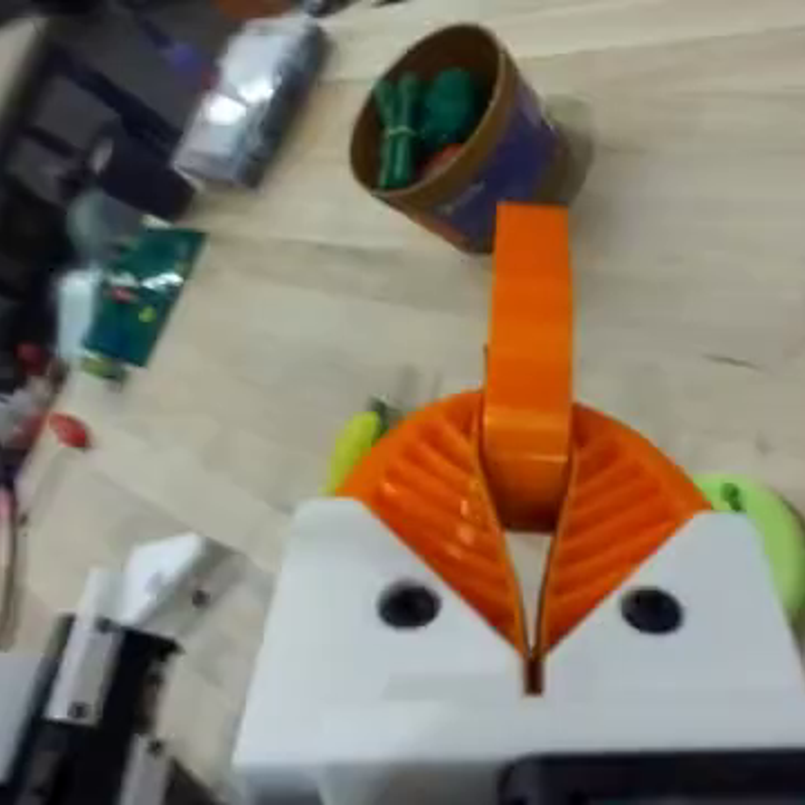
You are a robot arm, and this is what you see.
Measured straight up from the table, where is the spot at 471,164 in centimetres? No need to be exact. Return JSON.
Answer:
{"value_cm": 9}
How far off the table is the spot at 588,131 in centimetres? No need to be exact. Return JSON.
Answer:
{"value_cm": 0}
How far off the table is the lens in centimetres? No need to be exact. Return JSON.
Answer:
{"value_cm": 41}
